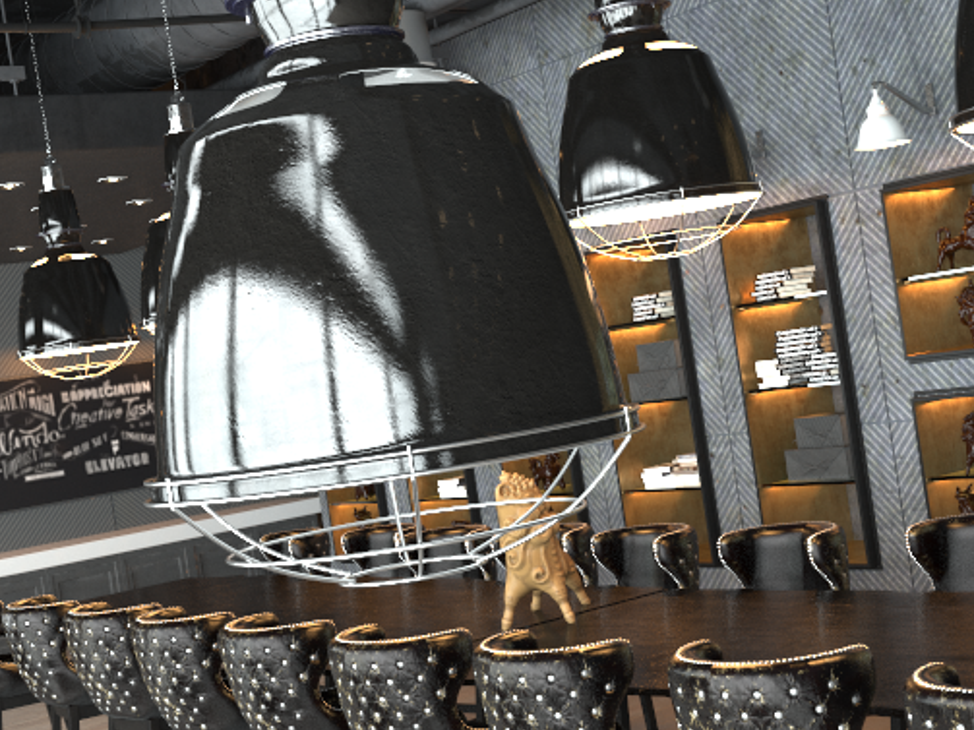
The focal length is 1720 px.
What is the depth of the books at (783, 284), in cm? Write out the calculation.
Edges: (754, 284), (811, 283)
Real span: about 29.6 cm
Apparent span = sqrt((811 - 754)^2 + (284 - 283)^2) = 57 px
Distance = focal length * real span / apparent span = 1720 * 29.6 / 57 = 893.2 cm
